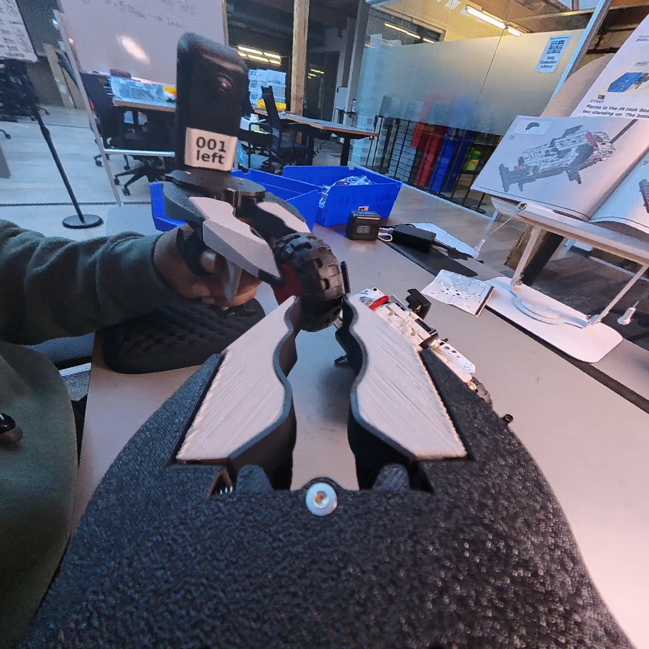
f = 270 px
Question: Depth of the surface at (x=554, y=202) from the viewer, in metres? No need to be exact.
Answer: About 0.41m.

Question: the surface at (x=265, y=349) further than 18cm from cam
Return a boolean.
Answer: False

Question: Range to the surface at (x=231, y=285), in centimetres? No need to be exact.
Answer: About 19cm.

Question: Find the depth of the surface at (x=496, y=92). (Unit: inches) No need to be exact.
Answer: About 136in.

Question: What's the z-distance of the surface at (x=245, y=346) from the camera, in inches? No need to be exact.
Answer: About 4in.

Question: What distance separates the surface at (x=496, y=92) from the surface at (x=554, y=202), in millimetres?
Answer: About 4516mm.

